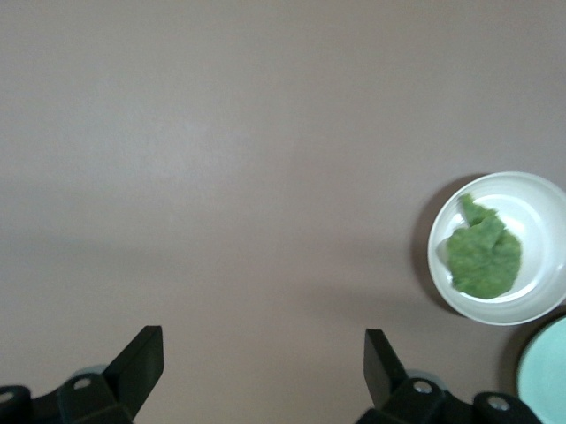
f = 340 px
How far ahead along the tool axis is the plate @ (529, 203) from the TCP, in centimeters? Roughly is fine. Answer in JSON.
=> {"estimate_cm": 29}
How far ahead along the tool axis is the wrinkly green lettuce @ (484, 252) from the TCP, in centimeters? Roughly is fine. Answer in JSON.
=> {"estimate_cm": 27}
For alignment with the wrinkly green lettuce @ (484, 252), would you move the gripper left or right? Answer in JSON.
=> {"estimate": "right"}
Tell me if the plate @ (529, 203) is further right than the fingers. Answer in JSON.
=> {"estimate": true}
